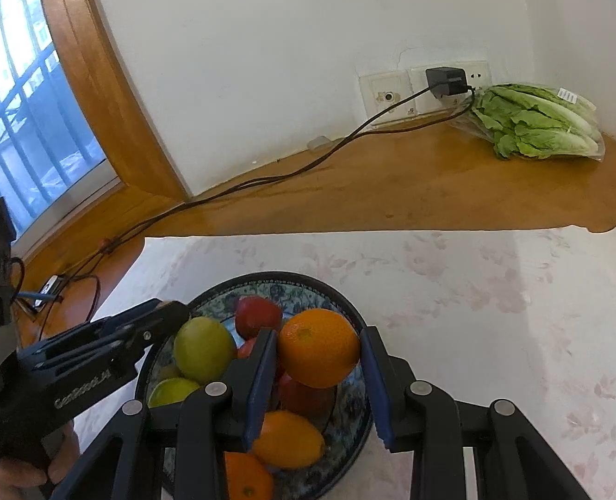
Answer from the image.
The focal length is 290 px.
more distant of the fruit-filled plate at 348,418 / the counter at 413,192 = counter
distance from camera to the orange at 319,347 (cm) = 10.6
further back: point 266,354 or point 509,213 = point 509,213
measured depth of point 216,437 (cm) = 6.1
